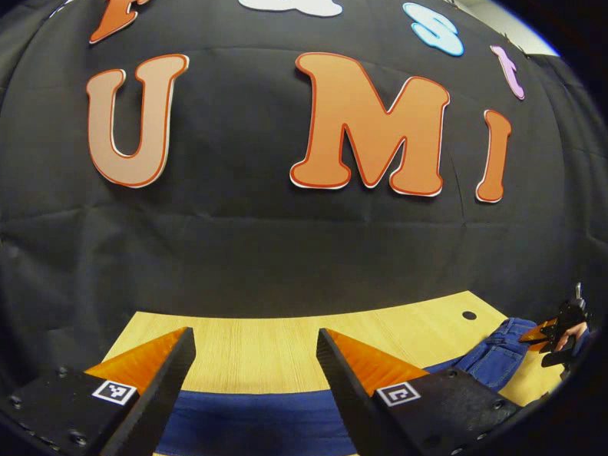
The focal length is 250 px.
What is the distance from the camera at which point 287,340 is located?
56.0 centimetres

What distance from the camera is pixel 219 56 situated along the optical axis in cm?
31.6

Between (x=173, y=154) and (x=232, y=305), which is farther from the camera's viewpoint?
(x=232, y=305)

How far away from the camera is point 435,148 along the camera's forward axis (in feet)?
1.494

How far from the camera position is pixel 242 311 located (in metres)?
0.588

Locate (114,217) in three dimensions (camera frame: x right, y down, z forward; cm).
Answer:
(-41.3, -2.8, 42.3)

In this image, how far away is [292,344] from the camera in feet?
1.799

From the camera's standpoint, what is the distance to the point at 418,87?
0.397 m

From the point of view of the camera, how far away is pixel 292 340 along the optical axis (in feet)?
1.839

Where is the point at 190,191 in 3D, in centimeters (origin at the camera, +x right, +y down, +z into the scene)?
(-21.3, -8.0, 42.4)

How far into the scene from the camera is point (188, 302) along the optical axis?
54.7cm

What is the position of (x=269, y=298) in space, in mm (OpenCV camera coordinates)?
(-80, 197, 580)

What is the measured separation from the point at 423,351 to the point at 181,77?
32.18 inches

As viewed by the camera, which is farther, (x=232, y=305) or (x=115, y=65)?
(x=232, y=305)

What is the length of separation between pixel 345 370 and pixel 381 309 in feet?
1.998

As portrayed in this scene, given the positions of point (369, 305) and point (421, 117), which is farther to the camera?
point (369, 305)

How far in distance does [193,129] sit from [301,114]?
193mm

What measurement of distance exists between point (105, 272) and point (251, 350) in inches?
16.94

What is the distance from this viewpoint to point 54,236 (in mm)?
349

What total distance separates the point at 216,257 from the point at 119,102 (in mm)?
432

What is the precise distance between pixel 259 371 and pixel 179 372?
0.438 meters
